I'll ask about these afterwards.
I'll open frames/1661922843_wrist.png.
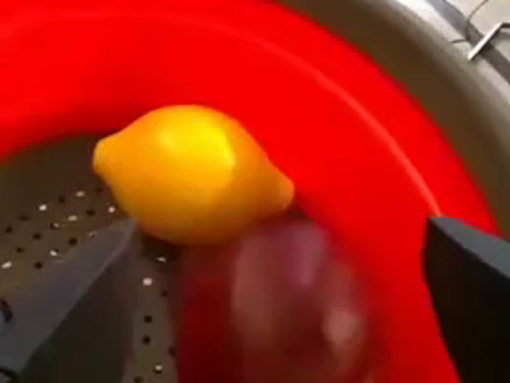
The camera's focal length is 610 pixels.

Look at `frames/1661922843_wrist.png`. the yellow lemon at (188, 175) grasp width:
1.7in
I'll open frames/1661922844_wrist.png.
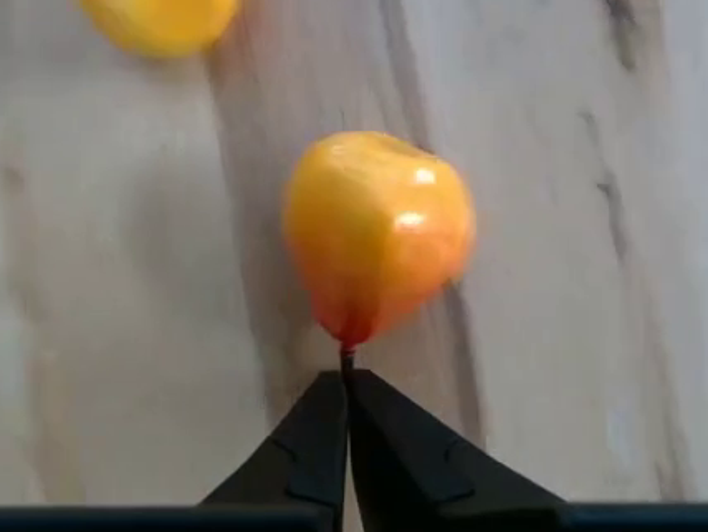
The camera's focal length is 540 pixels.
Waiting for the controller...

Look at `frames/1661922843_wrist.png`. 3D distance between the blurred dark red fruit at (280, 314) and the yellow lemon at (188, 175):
1.8in
